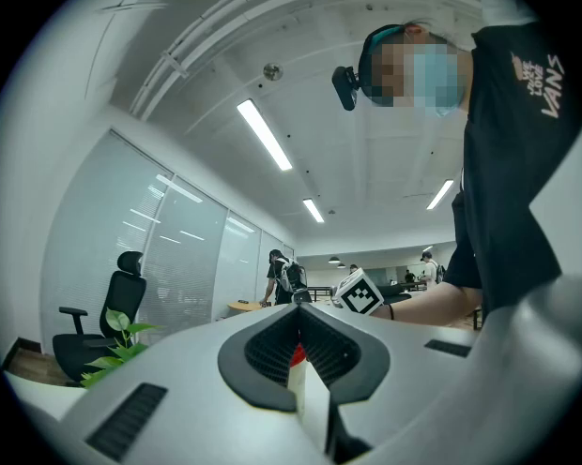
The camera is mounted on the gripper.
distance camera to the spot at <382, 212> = 464.0 centimeters
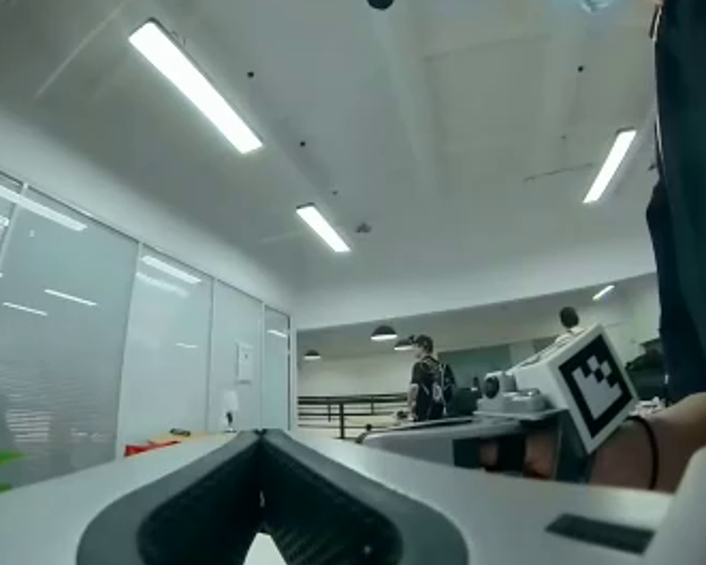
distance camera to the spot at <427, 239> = 557.3 centimeters
